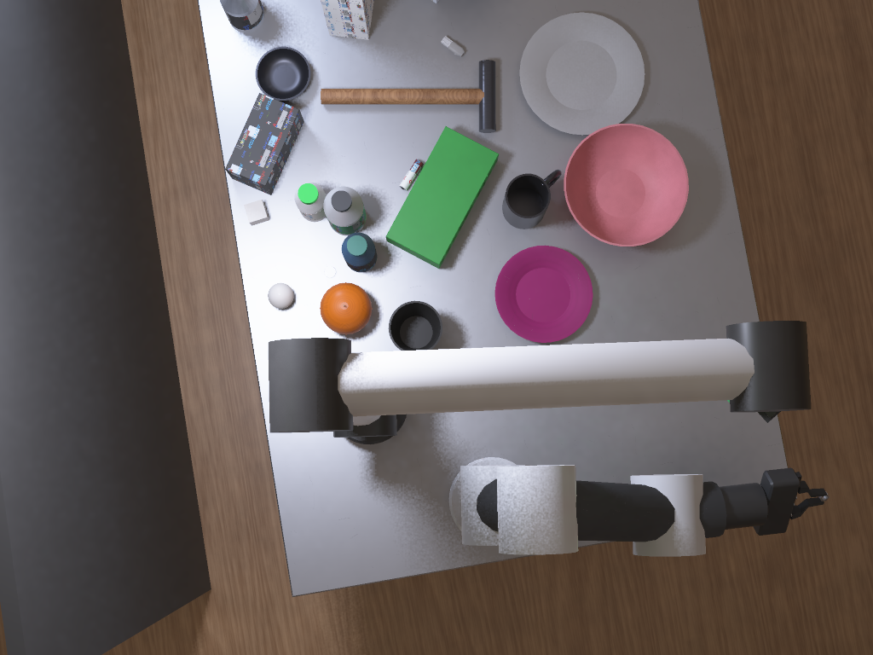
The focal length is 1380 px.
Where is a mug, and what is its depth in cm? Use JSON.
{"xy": [528, 199], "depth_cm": 216.3}
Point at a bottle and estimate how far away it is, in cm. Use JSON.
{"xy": [344, 211], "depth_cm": 203.0}
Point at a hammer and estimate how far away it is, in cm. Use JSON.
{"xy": [430, 96], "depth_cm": 215.7}
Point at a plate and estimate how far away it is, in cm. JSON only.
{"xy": [543, 293], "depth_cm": 215.0}
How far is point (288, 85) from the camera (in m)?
2.180
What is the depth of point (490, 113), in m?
2.154
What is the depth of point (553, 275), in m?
2.152
